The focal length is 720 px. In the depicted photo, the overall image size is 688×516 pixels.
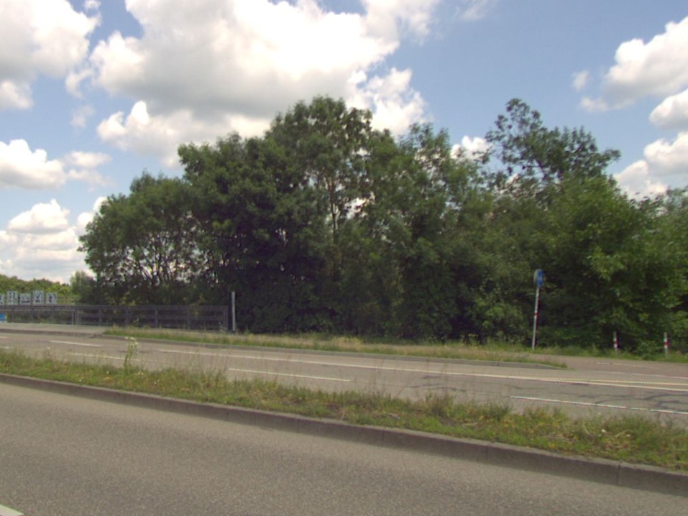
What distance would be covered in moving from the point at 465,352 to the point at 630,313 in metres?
7.66

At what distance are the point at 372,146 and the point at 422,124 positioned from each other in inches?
139

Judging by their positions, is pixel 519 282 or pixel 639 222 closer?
pixel 639 222

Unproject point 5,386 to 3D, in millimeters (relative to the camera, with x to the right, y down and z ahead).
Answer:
(-5195, 1919, 10336)

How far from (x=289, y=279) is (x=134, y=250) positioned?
1109cm

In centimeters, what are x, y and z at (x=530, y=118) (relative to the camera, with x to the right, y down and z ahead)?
(1063, -794, 4490)

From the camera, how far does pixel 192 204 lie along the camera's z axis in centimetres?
3127

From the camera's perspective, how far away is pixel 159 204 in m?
31.7

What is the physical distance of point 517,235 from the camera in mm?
32801

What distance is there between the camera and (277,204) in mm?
28016

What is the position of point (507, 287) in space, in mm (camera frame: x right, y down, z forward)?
(6020, 1111, 28695)

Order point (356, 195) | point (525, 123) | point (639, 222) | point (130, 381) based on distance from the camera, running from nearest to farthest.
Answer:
point (130, 381)
point (639, 222)
point (356, 195)
point (525, 123)

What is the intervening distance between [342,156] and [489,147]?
1810 cm

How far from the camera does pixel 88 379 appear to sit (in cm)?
972

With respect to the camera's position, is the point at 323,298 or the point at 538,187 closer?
the point at 323,298

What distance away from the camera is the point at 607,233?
27305mm

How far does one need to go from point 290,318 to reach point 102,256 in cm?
1061

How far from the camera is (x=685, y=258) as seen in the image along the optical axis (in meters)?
26.7

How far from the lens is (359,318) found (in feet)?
96.6

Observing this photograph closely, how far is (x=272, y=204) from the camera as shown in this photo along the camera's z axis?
28.1m

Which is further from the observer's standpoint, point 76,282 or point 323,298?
point 76,282

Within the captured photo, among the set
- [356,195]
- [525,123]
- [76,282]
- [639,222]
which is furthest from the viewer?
[525,123]

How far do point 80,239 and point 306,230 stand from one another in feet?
44.2
